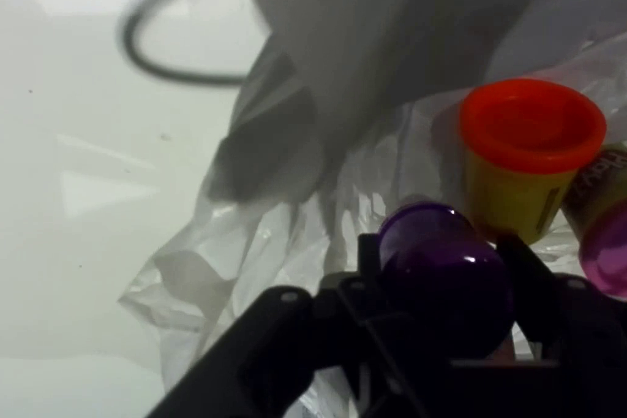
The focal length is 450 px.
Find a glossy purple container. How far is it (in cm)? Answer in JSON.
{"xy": [449, 283], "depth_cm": 13.9}
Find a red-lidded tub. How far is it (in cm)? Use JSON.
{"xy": [531, 160], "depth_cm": 14.5}
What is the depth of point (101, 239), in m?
0.233
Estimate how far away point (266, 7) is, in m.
0.167
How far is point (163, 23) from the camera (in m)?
0.170
